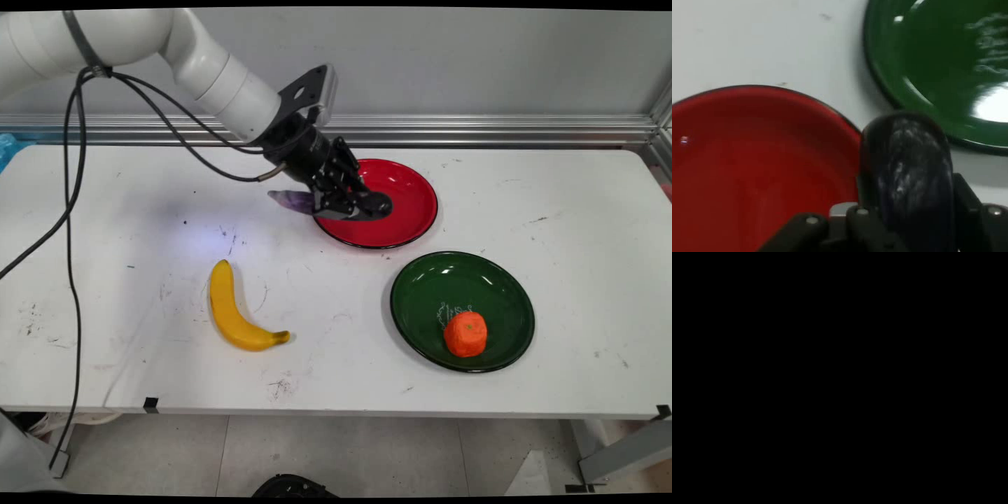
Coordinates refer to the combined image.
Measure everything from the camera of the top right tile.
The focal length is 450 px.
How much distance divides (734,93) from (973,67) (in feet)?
0.640

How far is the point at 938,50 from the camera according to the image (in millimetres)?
381

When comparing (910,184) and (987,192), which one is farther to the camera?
(987,192)

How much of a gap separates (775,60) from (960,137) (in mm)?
181

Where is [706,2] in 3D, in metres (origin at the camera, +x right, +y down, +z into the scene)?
(-0.134, -0.124, 0.446)

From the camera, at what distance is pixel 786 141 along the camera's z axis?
14.05 inches

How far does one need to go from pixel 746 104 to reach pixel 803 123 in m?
0.048

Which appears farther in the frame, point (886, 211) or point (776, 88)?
point (776, 88)

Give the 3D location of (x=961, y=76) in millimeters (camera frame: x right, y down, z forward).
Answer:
(99, -41, 367)

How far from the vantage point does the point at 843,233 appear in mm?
138

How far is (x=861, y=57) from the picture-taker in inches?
15.57

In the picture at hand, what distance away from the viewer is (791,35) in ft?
1.363

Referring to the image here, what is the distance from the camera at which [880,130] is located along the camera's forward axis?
0.166 m

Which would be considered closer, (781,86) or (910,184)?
(910,184)

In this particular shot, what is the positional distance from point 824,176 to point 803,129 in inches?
1.59

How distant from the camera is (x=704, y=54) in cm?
41.8

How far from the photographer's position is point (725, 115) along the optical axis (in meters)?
0.357
